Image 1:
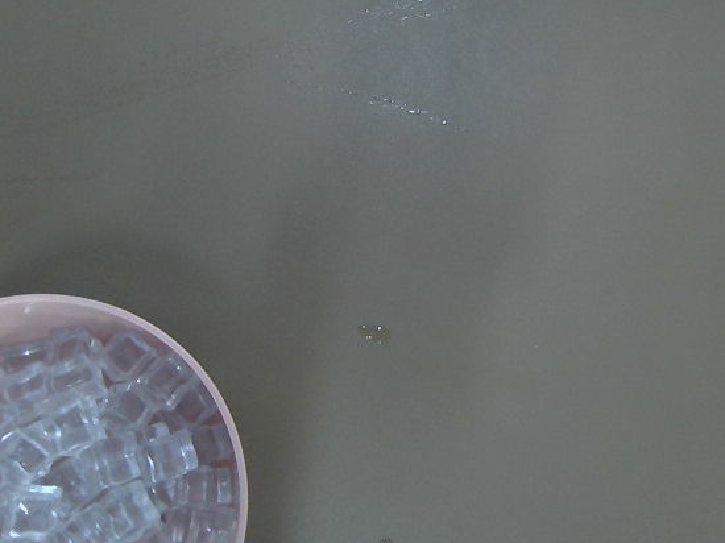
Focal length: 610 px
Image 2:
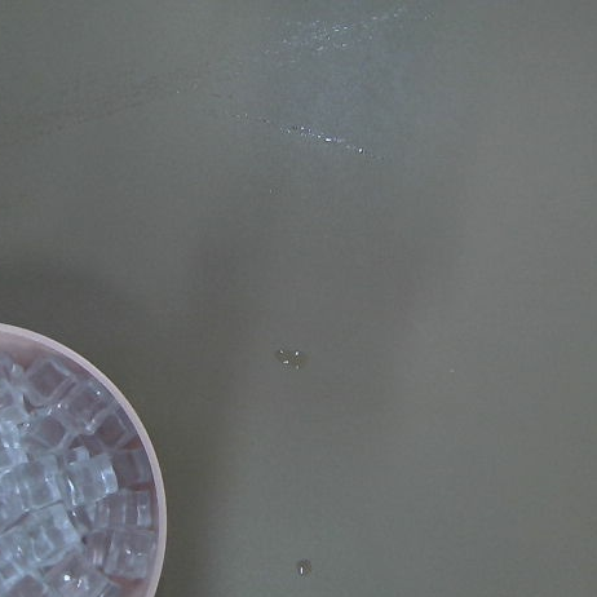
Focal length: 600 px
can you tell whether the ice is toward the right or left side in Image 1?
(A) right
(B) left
B
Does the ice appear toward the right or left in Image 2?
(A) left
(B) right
A
